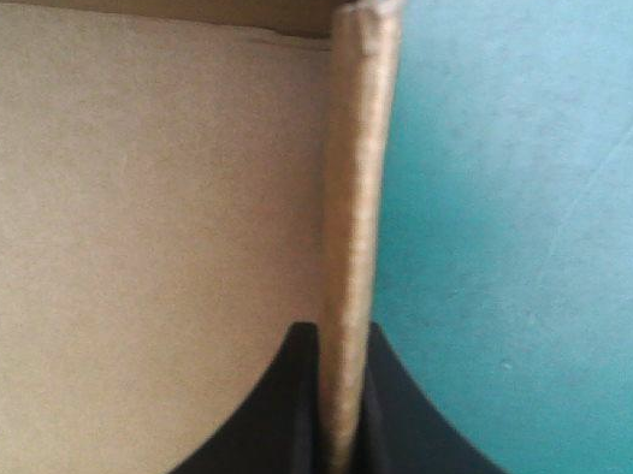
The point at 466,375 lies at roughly 0.19m from the camera.
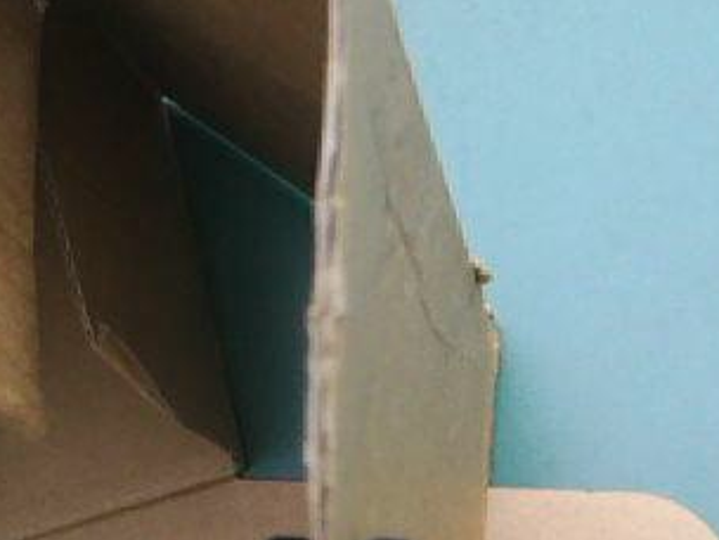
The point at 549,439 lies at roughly 0.26m from the camera.
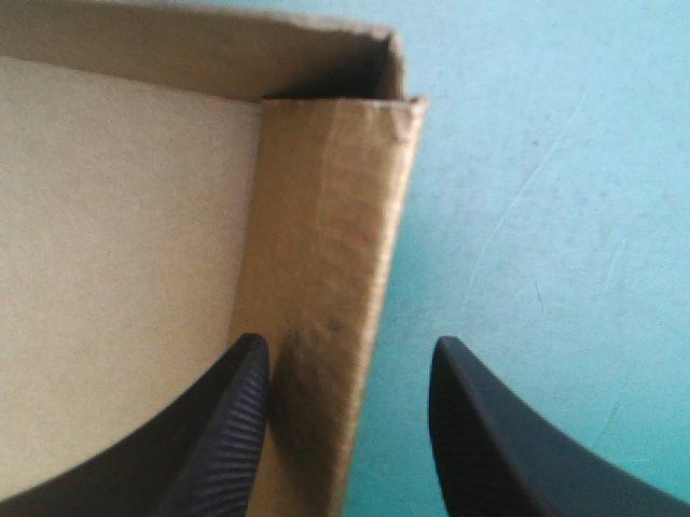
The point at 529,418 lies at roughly 0.09m from the camera.
